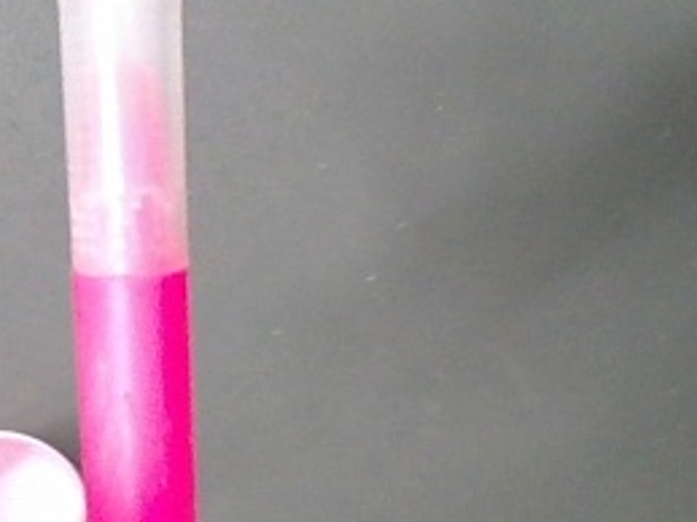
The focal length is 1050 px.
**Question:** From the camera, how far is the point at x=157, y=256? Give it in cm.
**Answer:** From the viewpoint of this photo, the point at x=157, y=256 is 13.5 centimeters away.

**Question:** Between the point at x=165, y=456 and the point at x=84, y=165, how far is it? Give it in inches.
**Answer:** The point at x=84, y=165 and the point at x=165, y=456 sit about 1.6 inches from each other.

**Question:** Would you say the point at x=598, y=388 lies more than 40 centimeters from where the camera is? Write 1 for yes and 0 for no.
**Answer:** 1

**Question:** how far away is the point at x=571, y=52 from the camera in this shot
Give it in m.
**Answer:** The depth of the point at x=571, y=52 is 0.462 meters.

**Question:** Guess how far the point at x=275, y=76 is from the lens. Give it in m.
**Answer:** The depth of the point at x=275, y=76 is 0.454 meters.

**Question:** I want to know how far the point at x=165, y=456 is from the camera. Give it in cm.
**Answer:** From where the picture was taken, the point at x=165, y=456 is about 13.7 centimeters away.

